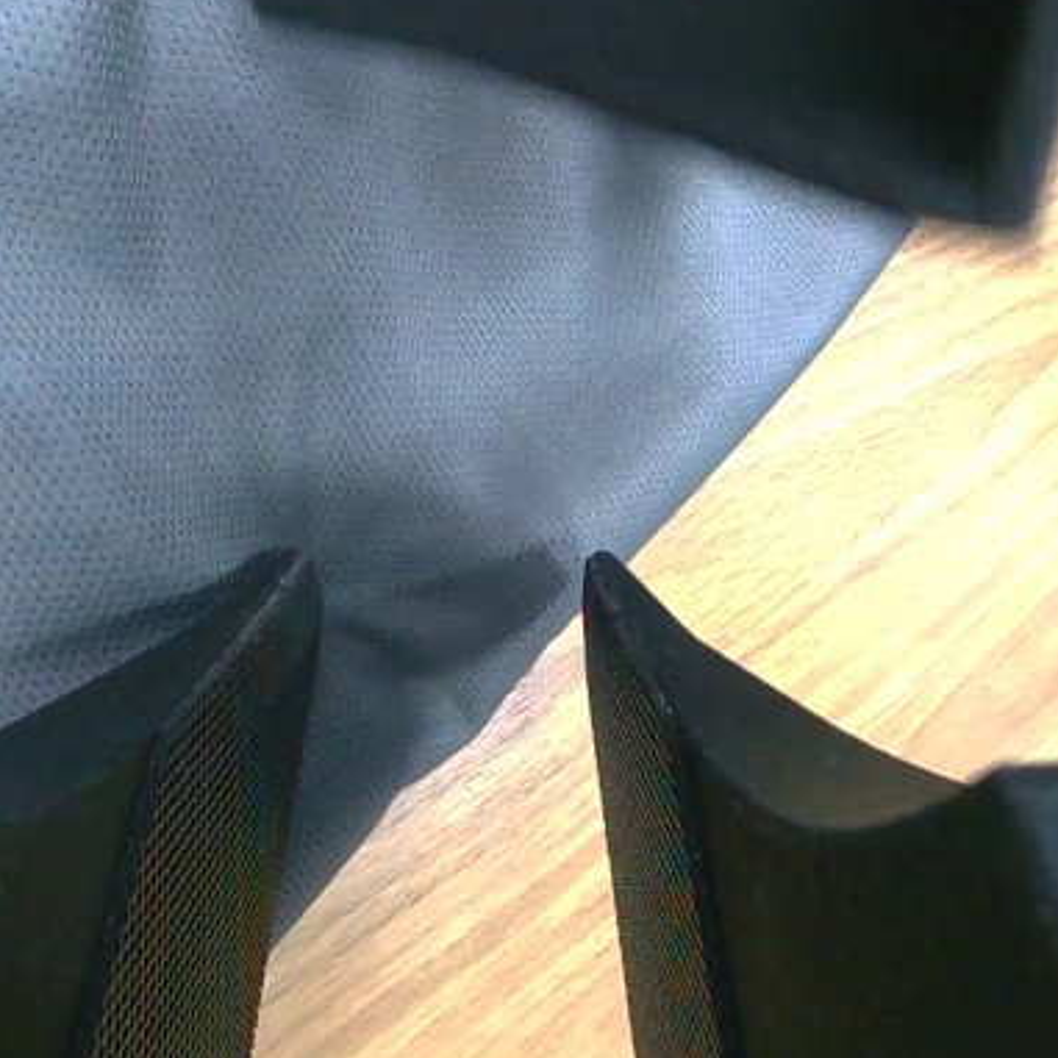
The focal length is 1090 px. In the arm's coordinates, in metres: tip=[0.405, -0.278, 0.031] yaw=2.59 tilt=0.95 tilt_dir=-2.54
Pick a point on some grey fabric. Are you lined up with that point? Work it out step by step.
Grey fabric: at (40, 287)
Where the gripper would land if lowered straight down: (409, 568)
Error right in the picture ≈ -0.051 m
Error up in the picture ≈ 0.037 m
Picture right, in the arm's axes = (cos(yaw), sin(yaw)) = (cos(2.59), sin(2.59)) = (-0.852, 0.524)
Picture up, in the arm's axes = (-sin(yaw), cos(yaw)) = (-0.524, -0.852)
Move = error right × picture right + error up × picture up = -0.051 × (-0.852, 0.524) + 0.037 × (-0.524, -0.852) = (0.024, -0.058) m
Goal = tip + move = (0.405, -0.278) + (0.024, -0.058) = (0.429, -0.336) m
Length of the move = √(0.024² + (-0.058)²) = 0.063 m
Lined up (within 0.02 m)? 0.063 ≥ 0.02, so no
